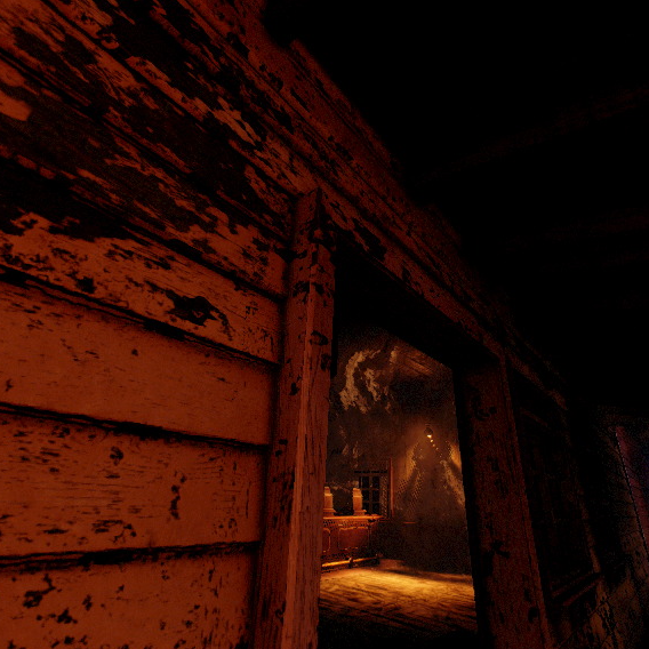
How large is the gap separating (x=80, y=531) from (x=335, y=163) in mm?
1468

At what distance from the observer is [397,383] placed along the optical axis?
8.85 metres

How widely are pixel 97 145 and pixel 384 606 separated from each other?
6194mm

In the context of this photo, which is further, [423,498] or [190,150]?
[423,498]

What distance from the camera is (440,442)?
9570mm

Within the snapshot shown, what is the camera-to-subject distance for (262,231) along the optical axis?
1.14 m

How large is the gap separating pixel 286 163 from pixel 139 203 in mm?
613

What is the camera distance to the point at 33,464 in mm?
596

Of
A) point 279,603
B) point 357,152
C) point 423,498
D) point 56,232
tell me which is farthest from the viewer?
point 423,498

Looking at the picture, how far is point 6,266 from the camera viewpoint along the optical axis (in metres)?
0.63

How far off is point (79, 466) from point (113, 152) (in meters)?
0.66

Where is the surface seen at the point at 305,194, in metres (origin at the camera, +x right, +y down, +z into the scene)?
(-0.07, -0.47, 1.32)

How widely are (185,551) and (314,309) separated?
0.63 metres

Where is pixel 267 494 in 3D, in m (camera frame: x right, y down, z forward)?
(-0.14, 0.41, 0.88)

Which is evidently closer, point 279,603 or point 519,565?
point 279,603

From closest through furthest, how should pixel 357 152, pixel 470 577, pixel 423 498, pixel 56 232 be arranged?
pixel 56 232 → pixel 357 152 → pixel 470 577 → pixel 423 498

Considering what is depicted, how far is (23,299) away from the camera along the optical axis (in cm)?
65

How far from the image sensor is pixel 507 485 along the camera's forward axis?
6.47 feet

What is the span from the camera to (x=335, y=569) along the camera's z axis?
7516 mm

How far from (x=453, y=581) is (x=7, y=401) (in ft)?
27.6

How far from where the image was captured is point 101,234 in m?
0.77

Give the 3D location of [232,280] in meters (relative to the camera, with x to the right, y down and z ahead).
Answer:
(-0.25, -0.12, 1.00)
